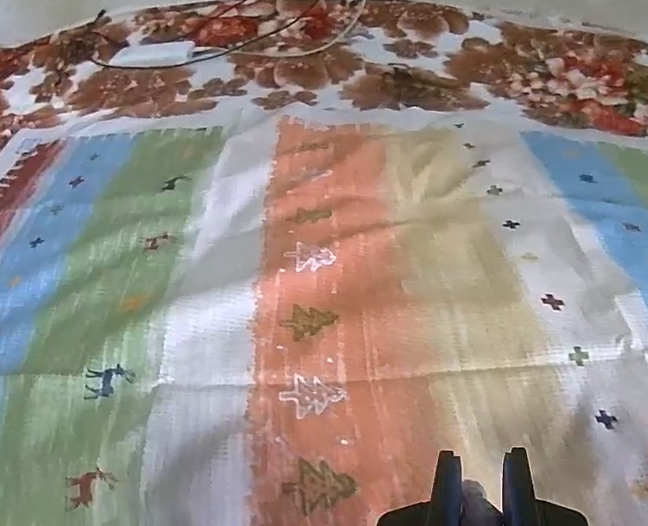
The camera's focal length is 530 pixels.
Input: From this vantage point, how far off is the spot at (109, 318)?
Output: Around 38.6 centimeters.
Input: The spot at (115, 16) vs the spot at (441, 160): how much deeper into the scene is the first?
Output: Around 32.2 centimeters.
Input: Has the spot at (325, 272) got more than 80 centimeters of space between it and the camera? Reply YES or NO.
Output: NO.
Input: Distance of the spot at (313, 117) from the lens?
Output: Around 67.2 centimeters.
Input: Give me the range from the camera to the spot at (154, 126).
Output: Around 65.9 centimeters.
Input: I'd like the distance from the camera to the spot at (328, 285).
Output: Around 41.6 centimeters.
